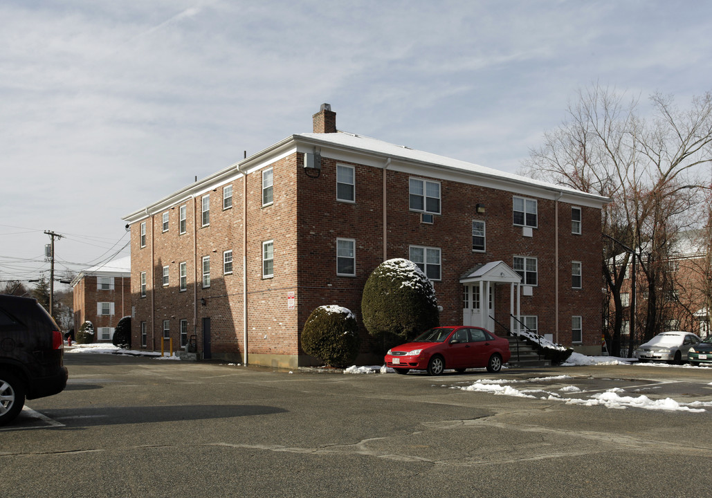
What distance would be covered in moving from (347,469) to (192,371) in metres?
15.0

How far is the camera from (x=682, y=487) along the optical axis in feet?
18.5

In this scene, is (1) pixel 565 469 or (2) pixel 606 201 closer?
(1) pixel 565 469

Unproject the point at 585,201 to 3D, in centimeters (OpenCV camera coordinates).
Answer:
(1127, -233, 3212)

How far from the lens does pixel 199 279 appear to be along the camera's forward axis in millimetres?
29203

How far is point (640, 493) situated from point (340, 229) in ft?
59.4

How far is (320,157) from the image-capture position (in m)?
22.8

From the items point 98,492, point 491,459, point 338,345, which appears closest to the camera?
point 98,492

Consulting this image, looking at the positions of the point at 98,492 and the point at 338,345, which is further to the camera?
the point at 338,345

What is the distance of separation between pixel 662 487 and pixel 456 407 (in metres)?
5.59

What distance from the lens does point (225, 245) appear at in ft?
88.2

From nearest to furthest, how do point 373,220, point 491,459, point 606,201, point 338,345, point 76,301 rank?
point 491,459, point 338,345, point 373,220, point 606,201, point 76,301

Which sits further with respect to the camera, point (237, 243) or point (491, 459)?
point (237, 243)

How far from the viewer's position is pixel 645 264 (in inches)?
1512

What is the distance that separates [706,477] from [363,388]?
9372mm

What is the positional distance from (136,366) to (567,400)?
1550 centimetres

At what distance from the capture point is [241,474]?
6031 mm

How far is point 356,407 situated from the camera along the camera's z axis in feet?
36.0

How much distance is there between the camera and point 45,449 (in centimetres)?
706

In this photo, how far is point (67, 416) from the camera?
9.63 m

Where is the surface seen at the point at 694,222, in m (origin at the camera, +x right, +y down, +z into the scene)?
(18.94, -1.49, 36.66)

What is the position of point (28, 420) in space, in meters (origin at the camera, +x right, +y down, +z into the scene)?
(-4.53, 2.38, 9.06)

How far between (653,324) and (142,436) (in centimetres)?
3523
